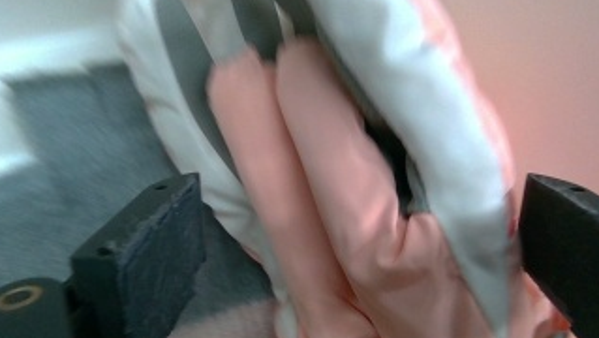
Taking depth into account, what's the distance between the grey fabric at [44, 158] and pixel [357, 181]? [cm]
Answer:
Roughly 14cm in a straight line.
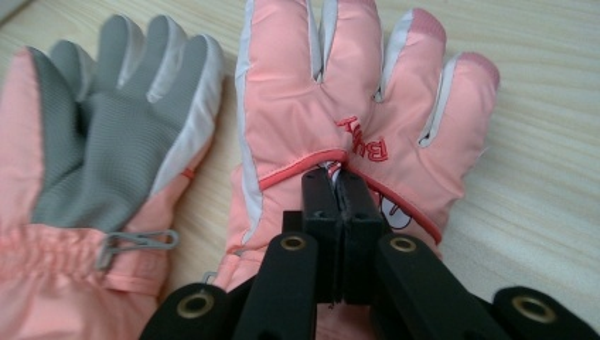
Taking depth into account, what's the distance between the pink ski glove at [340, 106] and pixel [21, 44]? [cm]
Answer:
Roughly 31cm in a straight line.
